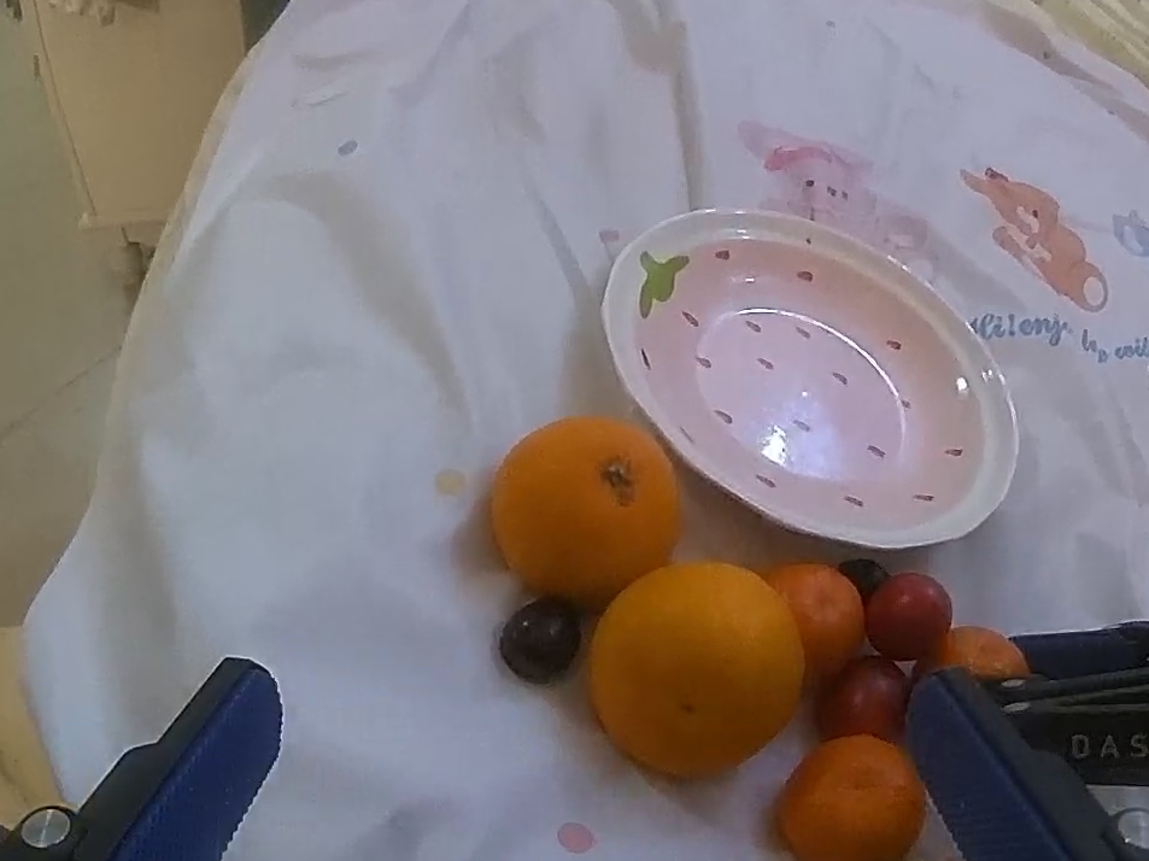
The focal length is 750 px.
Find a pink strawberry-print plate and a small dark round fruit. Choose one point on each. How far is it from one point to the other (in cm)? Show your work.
Pink strawberry-print plate: pixel (812, 376), depth ≈ 33.6 cm
Small dark round fruit: pixel (543, 638), depth ≈ 21.8 cm
Gap in the image plane ≈ 14.9 cm
Depth gap = 33.6 − 21.8 = 11.8 cm
Straight-line distance = √(gap in the image plane² + depth gap²) = √(14.9² + 11.8²) = 19.0 cm
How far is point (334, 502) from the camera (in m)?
0.229
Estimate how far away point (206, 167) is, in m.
0.359
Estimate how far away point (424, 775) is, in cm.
18.6
